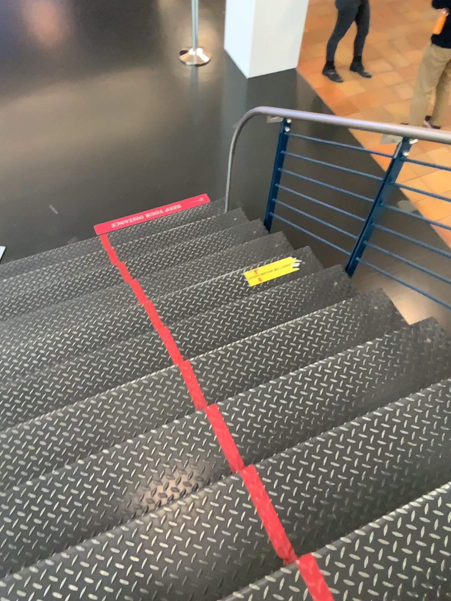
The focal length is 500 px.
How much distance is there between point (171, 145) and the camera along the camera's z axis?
470cm

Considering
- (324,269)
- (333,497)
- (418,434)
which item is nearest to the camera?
(333,497)

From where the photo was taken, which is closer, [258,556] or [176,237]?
[258,556]

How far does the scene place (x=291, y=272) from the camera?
111 inches

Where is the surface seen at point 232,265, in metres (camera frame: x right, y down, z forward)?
(0.05, -0.18, 3.05)

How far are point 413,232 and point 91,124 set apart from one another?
314 cm

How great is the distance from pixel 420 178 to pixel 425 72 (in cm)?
92

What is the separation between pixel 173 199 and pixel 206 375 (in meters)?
2.53

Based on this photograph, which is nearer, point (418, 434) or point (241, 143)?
point (418, 434)

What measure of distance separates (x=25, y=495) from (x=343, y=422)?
1.09 m

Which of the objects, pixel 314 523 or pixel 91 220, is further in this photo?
pixel 91 220

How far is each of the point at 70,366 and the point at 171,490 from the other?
0.95 meters

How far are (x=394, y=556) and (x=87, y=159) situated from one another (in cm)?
411

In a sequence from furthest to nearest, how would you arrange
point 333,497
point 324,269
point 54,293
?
point 54,293 → point 324,269 → point 333,497

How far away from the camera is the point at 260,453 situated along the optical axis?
5.54ft

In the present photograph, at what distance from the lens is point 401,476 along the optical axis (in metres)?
1.54

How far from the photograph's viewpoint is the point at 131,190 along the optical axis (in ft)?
14.3

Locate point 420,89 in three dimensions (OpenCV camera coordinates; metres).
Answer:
(1.76, -1.84, 4.47)

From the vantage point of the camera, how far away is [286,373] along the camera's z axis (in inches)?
79.0

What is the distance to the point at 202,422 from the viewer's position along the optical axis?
6.00 feet

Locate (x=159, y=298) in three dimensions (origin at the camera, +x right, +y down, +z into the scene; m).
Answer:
(-0.36, 0.02, 2.76)

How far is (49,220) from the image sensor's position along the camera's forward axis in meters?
4.09

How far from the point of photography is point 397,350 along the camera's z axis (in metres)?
2.04
